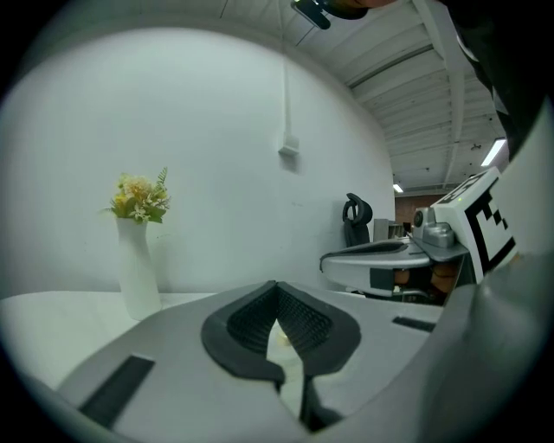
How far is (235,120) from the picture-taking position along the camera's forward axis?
0.433 meters

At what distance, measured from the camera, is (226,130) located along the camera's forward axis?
1.366 feet

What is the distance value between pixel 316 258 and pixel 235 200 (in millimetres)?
468

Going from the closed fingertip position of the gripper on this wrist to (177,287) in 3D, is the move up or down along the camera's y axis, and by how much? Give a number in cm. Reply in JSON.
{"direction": "down", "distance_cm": 15.7}

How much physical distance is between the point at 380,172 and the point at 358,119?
67.9 centimetres

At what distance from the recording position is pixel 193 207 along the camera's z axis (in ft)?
1.187

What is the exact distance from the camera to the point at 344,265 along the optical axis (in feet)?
0.387

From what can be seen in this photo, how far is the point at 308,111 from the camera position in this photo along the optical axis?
0.670m

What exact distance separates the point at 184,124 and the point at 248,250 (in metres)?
0.507

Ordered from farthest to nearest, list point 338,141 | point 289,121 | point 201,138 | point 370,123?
point 370,123 → point 338,141 → point 289,121 → point 201,138

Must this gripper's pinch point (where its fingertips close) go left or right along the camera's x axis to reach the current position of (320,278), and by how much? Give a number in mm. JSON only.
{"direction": "right", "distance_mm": 224}

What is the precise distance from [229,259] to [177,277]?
0.176 meters

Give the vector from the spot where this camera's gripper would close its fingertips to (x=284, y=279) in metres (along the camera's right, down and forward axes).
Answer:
(0.022, 0.198, 0.414)

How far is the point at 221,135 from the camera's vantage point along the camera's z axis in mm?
407

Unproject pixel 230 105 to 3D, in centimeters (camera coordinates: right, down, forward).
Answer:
(-19.1, -47.0, 42.1)

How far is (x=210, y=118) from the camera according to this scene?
0.383 m

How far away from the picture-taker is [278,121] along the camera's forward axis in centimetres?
54.3

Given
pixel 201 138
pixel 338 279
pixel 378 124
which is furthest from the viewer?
pixel 378 124

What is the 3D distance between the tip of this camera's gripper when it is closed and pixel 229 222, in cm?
35.5

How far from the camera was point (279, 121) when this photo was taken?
54.6 cm

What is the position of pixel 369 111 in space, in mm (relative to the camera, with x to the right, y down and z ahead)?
(1382, -1634, 1377)

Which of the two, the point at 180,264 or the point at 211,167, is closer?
the point at 180,264

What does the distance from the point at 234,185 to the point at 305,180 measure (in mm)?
340

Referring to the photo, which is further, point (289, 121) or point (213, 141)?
point (289, 121)

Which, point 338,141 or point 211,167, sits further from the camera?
point 338,141

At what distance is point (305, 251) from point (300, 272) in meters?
0.098

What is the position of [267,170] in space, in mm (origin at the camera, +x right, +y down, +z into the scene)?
(-37, -196, 504)
